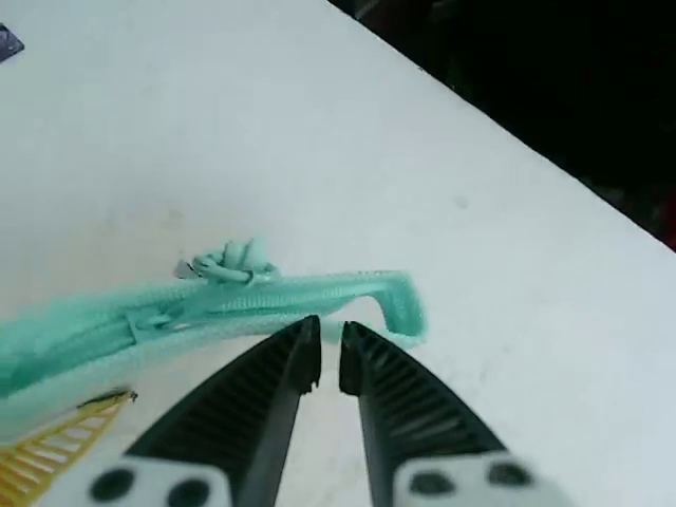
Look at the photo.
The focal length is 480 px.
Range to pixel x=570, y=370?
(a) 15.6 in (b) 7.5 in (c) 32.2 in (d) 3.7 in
a
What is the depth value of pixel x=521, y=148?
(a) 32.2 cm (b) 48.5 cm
b
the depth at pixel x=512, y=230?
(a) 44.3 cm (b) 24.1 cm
a
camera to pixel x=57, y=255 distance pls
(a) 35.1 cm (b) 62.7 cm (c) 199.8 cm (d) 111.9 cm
a
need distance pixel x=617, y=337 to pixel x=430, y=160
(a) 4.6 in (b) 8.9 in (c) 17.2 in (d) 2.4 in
b
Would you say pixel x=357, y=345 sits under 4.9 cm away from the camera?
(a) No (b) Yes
a
